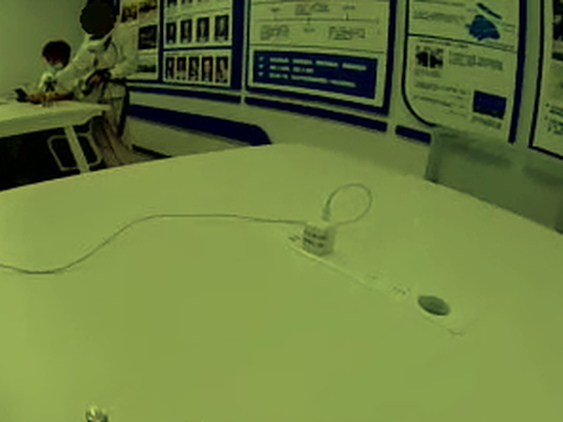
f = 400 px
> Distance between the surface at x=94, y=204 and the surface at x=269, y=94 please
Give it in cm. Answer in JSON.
{"answer_cm": 236.4}
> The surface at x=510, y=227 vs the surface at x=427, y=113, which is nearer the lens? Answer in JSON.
{"answer": "surface at x=510, y=227"}
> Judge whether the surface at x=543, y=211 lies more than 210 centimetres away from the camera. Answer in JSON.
{"answer": false}
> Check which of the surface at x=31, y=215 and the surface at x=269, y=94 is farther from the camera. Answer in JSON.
{"answer": "surface at x=269, y=94"}
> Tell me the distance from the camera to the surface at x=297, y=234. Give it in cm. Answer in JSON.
{"answer_cm": 56.3}
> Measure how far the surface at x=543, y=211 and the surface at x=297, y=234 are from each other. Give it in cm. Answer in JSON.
{"answer_cm": 74.6}
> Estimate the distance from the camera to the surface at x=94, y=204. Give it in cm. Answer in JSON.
{"answer_cm": 59.8}
